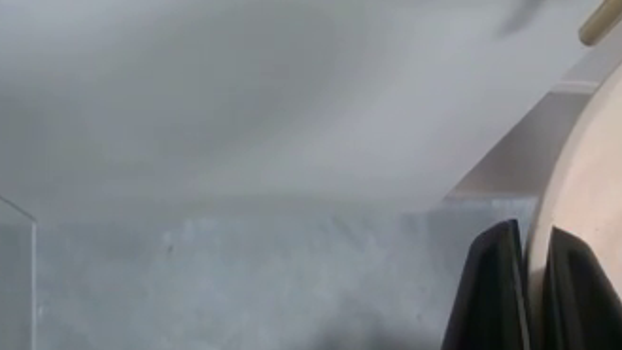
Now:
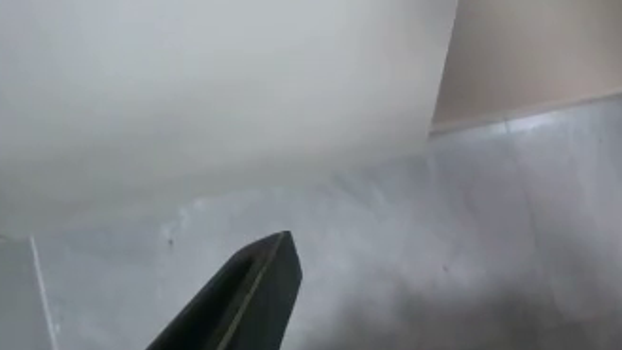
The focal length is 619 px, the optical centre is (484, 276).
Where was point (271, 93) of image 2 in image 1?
[348, 149]
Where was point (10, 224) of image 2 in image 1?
[48, 208]
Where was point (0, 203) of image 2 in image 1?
[60, 190]
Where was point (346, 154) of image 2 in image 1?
[366, 202]
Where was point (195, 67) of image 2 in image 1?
[309, 121]
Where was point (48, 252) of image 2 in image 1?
[47, 237]
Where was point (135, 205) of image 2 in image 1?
[163, 211]
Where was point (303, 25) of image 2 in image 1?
[409, 109]
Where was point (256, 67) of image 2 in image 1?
[353, 129]
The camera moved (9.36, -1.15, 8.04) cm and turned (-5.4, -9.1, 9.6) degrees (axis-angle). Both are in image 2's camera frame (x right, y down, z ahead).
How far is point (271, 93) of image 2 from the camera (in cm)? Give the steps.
Match in image 1: (348, 149)
Lens distortion: small
With the camera's turn undone = (348, 149) rotated by (5.4, 9.1, -9.6) degrees = (422, 107)
Parallax in x = 422 - 271 = 151 px
Pixels from centre = 422 - 484 = -62 px
Depth = (focal length * move right - pixels from centre * move ahead) / parallax = (619 * 9.36 - (-62) * 8.04) / 151 = (5793.84 - (-498.48)) / 151 = 6292.32 / 151 = 41.7 cm
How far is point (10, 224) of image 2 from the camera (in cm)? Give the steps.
Match in image 1: (48, 208)
Lens distortion: too large to triangulate
Depth by eye ≈ 52.4 cm
